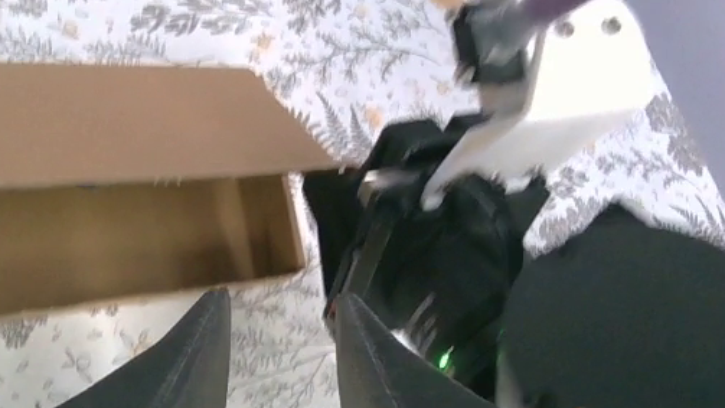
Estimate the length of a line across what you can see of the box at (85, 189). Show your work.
True size ≈ 13.0 cm
Endpoints: (83, 304), (89, 66)
Size in pixels = √((89 - 83)² + (304 - 66)²) = 238 px
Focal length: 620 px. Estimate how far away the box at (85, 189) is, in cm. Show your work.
Depth = focal length × true size / size in pixels = 620 × 13.0 / 238 = 33.9 cm
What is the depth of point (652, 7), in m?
0.67
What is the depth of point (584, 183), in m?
0.53
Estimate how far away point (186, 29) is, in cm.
42.4
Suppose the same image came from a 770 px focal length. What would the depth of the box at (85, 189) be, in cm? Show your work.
Depth = focal length × true size / size in pixels = 770 × 13.0 / 238 = 42.1 cm
